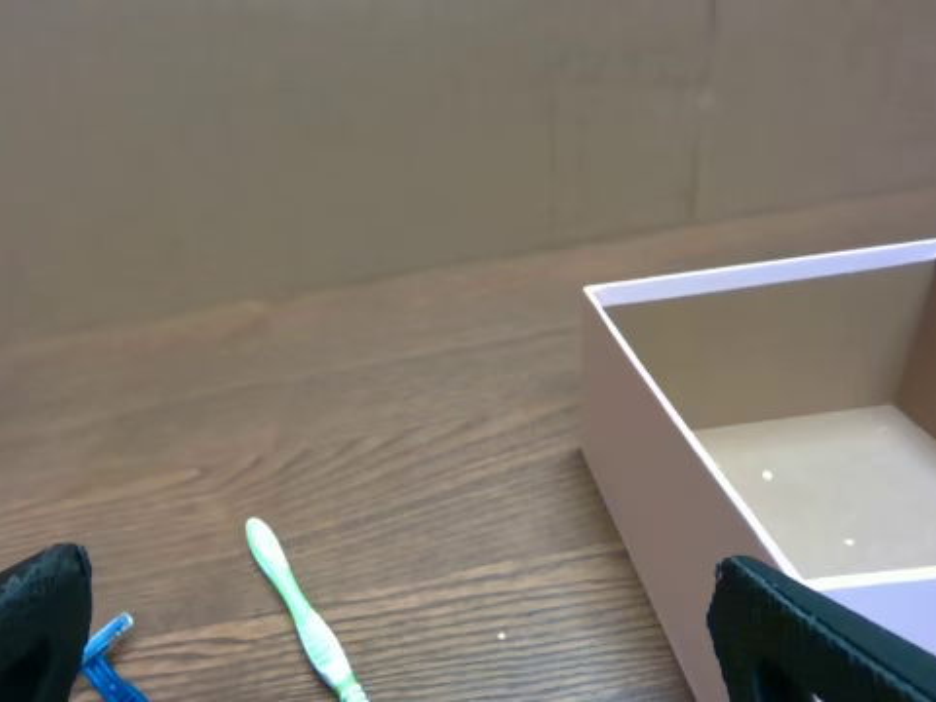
Compared with the jaws, is the toothbrush on the left or the right? Answer: Left
Would the hand remain short of the toothbrush following a 9 inches forward move along its axis? Answer: No
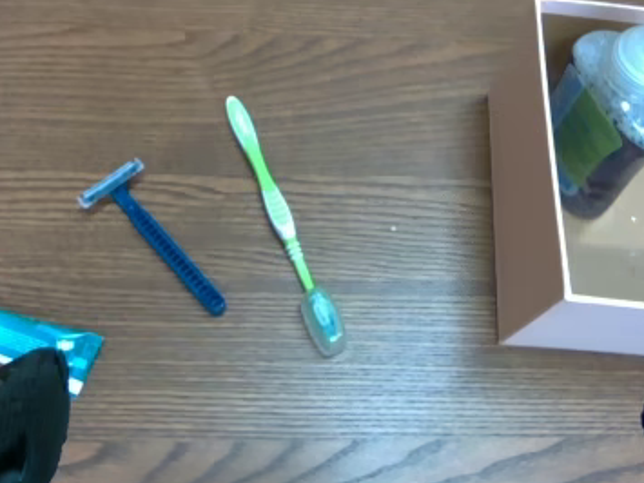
Compared with the jaws, is the blue disposable razor on the left or the right? Answer: Left
Would the hand remain short of the blue disposable razor following a 5.1 inches forward move along its axis? Answer: Yes
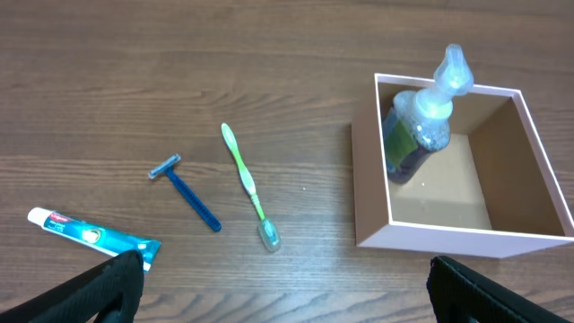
Compared with the jaws, is the blue razor on the left or the right? Answer: Left
Would the hand remain short of the green toothbrush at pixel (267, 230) following a 10 inches forward move along its axis? Answer: No
